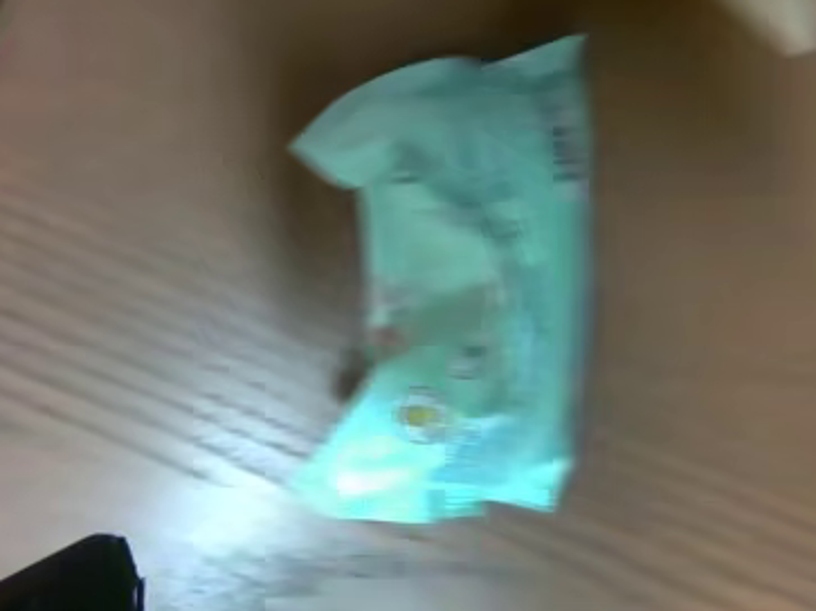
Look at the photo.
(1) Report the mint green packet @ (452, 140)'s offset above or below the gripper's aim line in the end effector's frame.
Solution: up: 36 mm
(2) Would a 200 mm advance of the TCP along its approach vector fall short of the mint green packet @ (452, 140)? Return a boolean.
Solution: false
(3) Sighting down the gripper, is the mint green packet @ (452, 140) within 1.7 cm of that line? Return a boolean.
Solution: false
